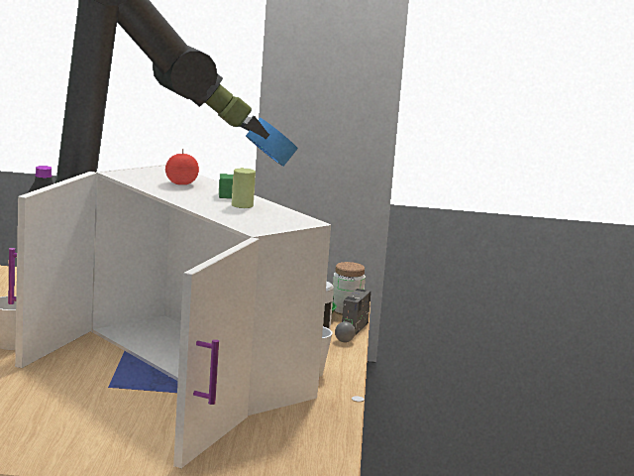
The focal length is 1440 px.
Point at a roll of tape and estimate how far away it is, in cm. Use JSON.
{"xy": [273, 144], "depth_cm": 293.9}
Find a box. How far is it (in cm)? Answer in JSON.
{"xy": [357, 308], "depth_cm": 279.7}
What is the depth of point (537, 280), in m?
6.187
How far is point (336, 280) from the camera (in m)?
2.914
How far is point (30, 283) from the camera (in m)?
2.493
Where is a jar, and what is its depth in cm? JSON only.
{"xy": [347, 282], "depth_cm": 290.0}
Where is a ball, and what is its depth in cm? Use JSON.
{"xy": [345, 331], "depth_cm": 275.0}
